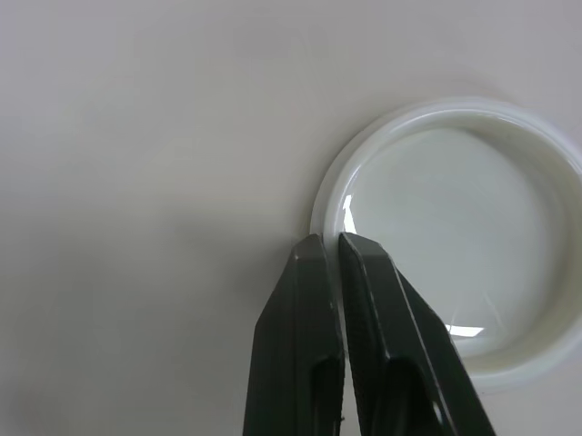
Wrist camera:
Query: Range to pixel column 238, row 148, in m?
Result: 0.111 m
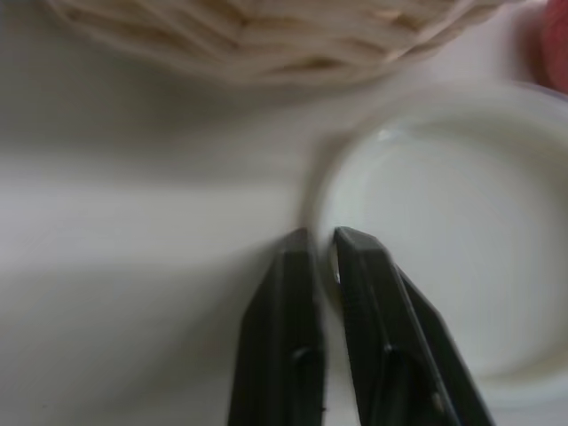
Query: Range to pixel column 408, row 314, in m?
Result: 0.064 m
